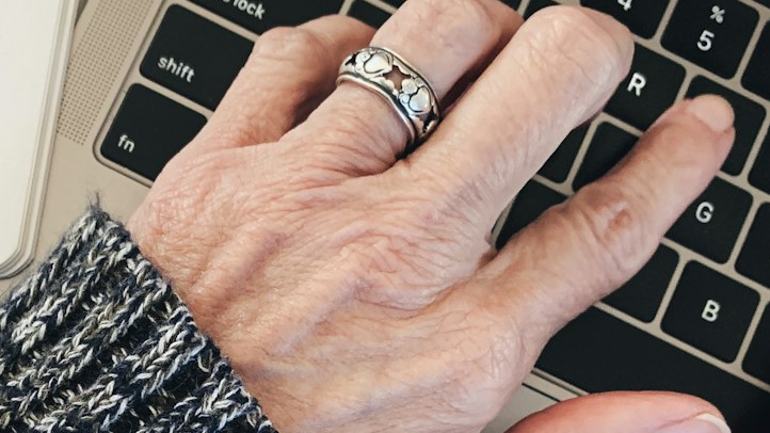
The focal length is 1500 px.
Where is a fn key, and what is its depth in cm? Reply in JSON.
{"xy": [149, 132], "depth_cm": 30.5}
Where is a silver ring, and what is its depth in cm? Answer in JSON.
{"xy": [396, 89], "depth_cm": 28.7}
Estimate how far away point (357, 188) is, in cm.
28.9
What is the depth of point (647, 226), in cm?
29.5
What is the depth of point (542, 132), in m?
0.29
